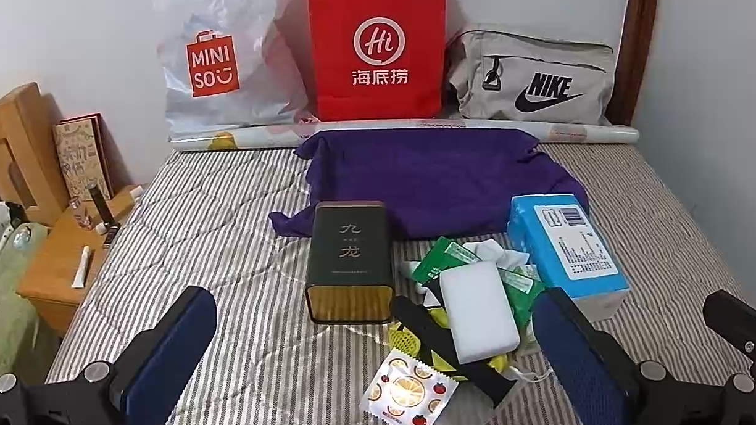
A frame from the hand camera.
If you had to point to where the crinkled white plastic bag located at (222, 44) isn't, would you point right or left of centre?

Right

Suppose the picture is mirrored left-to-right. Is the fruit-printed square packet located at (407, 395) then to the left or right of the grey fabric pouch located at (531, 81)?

Right

